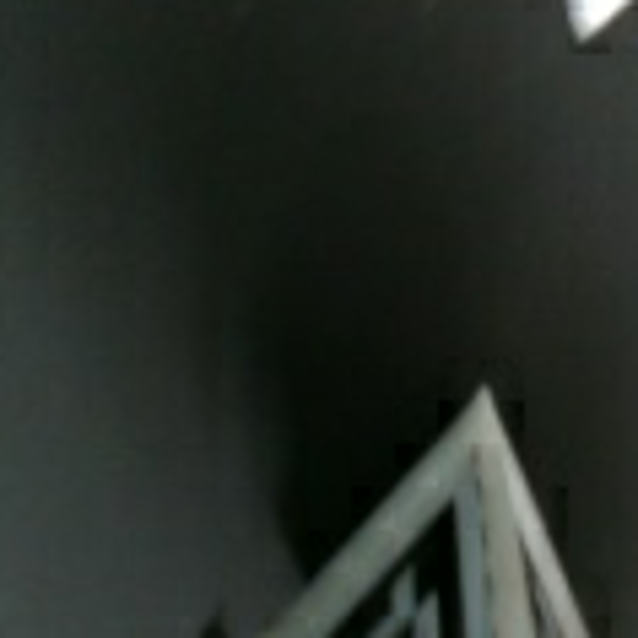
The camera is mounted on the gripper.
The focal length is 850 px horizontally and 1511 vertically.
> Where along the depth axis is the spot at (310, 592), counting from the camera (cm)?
9.9 centimetres
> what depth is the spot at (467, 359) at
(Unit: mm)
94 millimetres
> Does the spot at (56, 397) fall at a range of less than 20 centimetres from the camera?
yes
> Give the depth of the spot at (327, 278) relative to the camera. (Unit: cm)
9.3 centimetres
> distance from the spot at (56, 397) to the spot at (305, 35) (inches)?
1.4 inches
